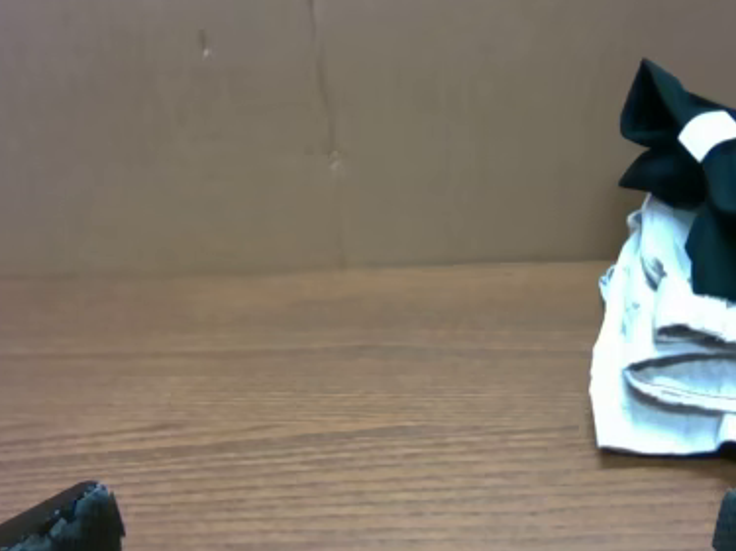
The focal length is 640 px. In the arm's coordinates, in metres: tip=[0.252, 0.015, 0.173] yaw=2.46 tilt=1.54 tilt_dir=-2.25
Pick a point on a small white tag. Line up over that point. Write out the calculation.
Small white tag: pixel (711, 128)
Spot straight below the gripper: below the image
Gap right in the image: about 0.166 m
Gap up in the image: about 0.300 m
Image right, in the arm's axes = (cos(yaw), sin(yaw)) = (cos(2.46), sin(2.46)) = (-0.777, 0.630)
Image up, in the arm's axes = (-sin(yaw), cos(yaw)) = (-0.630, -0.777)
Move = gap right * image right + gap up * image up = 0.166 * (-0.777, 0.630) + 0.300 * (-0.630, -0.777) = (-0.318, -0.129) m
Target = tip + move = (0.252, 0.015) + (-0.318, -0.129) = (-0.066, -0.114) m
Distance to move = sqrt((-0.318)^2 + (-0.129)^2) = 0.343 m
Lined up to begin with (within 0.02 m)? 0.343 >= 0.02, so no
